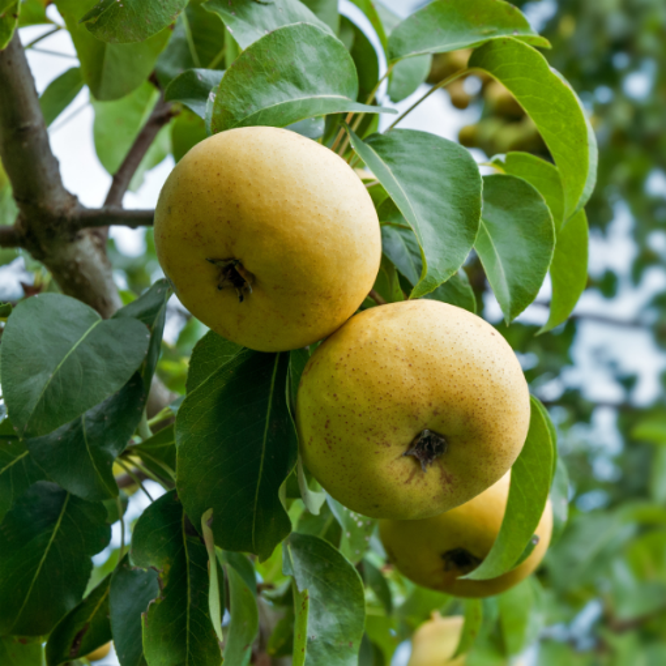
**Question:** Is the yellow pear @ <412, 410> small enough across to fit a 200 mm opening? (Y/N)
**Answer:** Y.

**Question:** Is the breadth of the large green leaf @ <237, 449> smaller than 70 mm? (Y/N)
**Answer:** Y.

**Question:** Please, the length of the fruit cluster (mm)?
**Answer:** Approx. 156 mm.

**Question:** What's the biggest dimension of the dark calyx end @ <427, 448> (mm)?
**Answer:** Approx. 13 mm.

